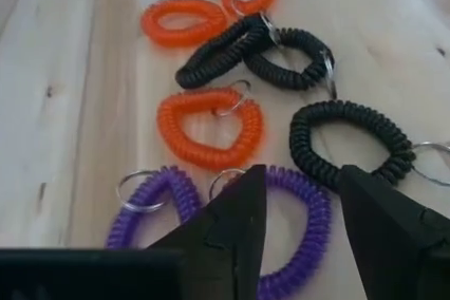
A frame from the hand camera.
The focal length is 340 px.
If the camera pans steadily, which direction, left or right, keeps the black coil near <325, 112> in view the longest?
a. left
b. right
Answer:
b. right
Suppose a person claims the purple spring keychain near <280, 283> is farther from the lens than the orange keychain near <193, 35>. Is that person wrong or right?
a. wrong
b. right
Answer:
a. wrong
Would a student be correct in claiming the camera is closer to the purple spring keychain near <280, 283> than to the orange keychain near <193, 35>?
a. yes
b. no
Answer:
a. yes
Which direction, left or right, is a sideways-moving arm going if it passes over the purple spring keychain near <280, 283> before the orange keychain near <193, 35>?
a. right
b. left
Answer:
b. left
Explaining to a person looking back at the camera: is the orange keychain near <193, 35> on their right or left relative to the black coil near <325, 112>?
a. left
b. right
Answer:
b. right
